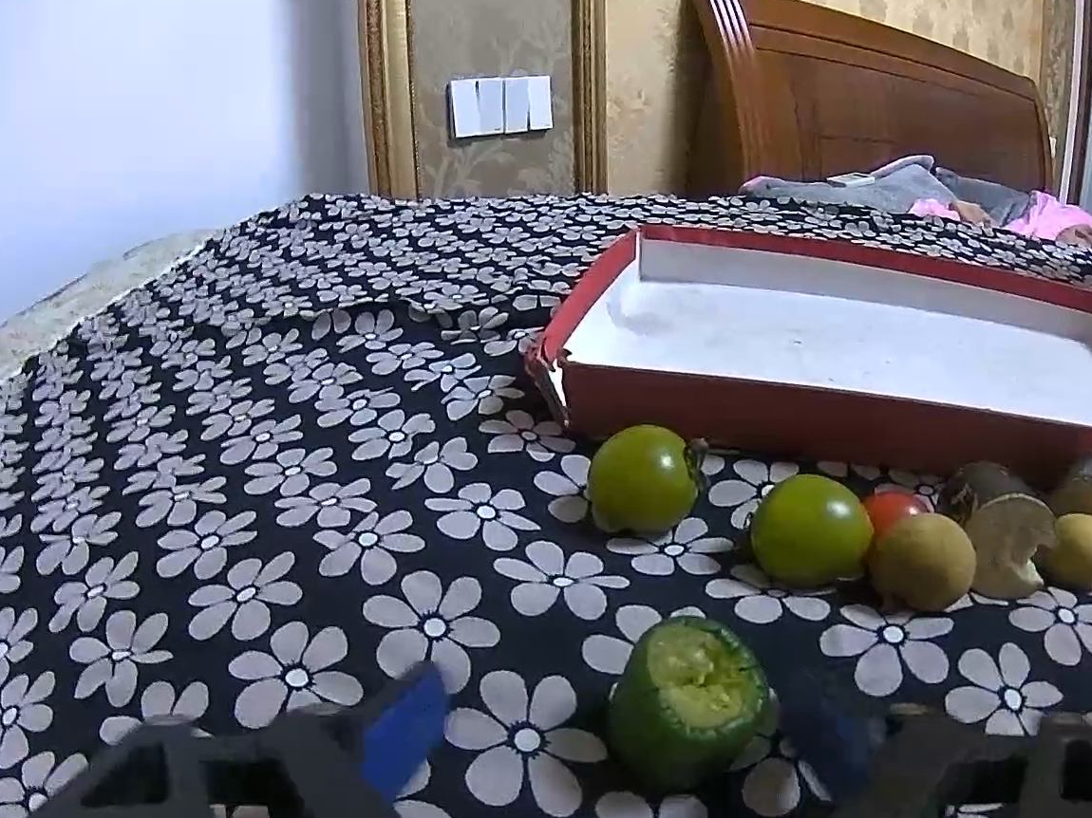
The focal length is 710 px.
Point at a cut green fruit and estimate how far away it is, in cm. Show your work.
Position in the image: (688, 700)
Opposite edges: (624, 761), (743, 642)
Apparent size = sqrt((743 - 624)^2 + (761 - 642)^2) = 168 px
Physical size: about 3.5 cm
Distance = focal length * physical size / apparent size = 710 * 3.5 / 168 = 14.8 cm
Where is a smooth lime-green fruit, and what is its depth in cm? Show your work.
Position in the image: (810, 529)
Opposite edges: (749, 530), (872, 530)
Apparent size = 872 - 749 = 123 px
Physical size: about 3.5 cm
Distance = focal length * physical size / apparent size = 710 * 3.5 / 123 = 20.2 cm
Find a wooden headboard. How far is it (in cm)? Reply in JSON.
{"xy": [810, 92], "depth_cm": 124.4}
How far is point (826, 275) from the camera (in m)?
0.393
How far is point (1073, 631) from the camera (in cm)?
17.4
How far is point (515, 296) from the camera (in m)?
0.379
